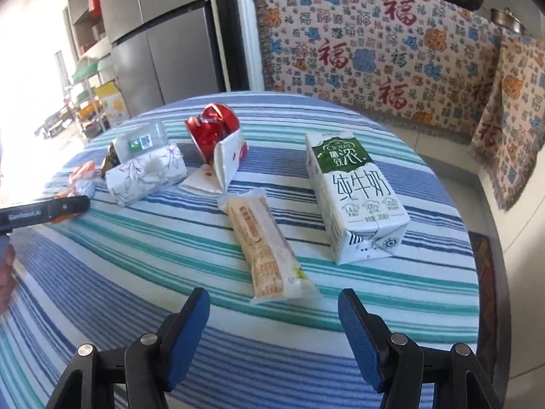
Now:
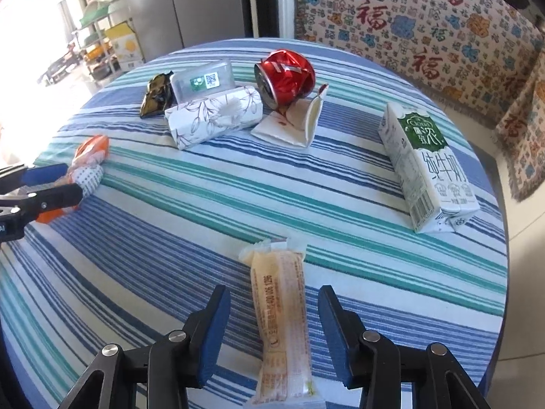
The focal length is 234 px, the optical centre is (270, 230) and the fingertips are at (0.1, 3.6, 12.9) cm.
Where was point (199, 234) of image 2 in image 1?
[130, 282]
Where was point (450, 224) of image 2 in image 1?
[379, 247]
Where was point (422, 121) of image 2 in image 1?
[341, 144]
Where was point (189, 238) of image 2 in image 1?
[124, 285]
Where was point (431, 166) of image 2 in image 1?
[343, 187]
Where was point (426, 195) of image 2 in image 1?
[334, 219]
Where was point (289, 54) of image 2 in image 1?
[215, 107]
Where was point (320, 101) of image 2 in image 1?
[221, 146]
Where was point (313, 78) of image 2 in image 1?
[232, 126]
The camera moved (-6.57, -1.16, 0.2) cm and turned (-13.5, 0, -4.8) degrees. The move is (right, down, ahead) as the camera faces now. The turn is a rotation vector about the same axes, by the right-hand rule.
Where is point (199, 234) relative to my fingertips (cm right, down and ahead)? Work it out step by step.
Same point in image 1: (130, 282)
Lens distortion: too large to triangulate
Estimated depth ≈ 15.7 cm
Right of the camera ≈ -5.0 cm
Down from the camera ≈ 0.3 cm
Offset = (right, down, depth) - fingertips = (-5.0, 0.3, 15.7) - (0.1, 3.6, 12.9) = (-5.1, -3.3, 2.8) cm
Between the fingers? no
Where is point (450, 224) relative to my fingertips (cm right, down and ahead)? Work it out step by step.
Same point in image 1: (379, 247)
Lens distortion: too large to triangulate
Estimated depth ≈ 14.1 cm
Right of the camera ≈ 13.8 cm
Down from the camera ≈ -0.5 cm
Offset = (right, down, depth) - fingertips = (13.8, -0.5, 14.1) - (0.1, 3.6, 12.9) = (13.7, -4.1, 1.2) cm
Between the fingers? no
